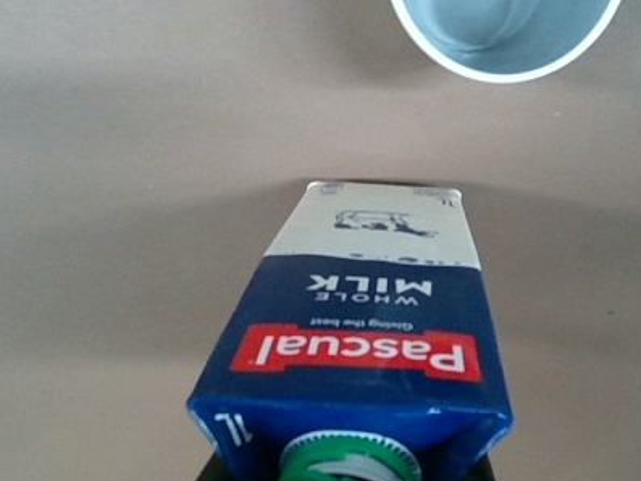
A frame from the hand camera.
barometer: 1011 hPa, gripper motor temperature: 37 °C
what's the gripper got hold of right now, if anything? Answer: it looks like it's holding a carton of pascual whole milk.
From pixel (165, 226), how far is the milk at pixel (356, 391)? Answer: 23.9 cm
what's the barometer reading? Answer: the barometer reads 1011 hPa.
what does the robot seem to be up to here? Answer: it seems to be moving a milk carton near a cup or bowl, maybe to pour or place it.
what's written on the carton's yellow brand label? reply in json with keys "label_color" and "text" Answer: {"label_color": "red, not yellow", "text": "Pascual"}
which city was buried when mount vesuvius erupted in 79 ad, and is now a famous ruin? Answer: pompeii was buried by that eruption, along with nearby towns like herculaneum.
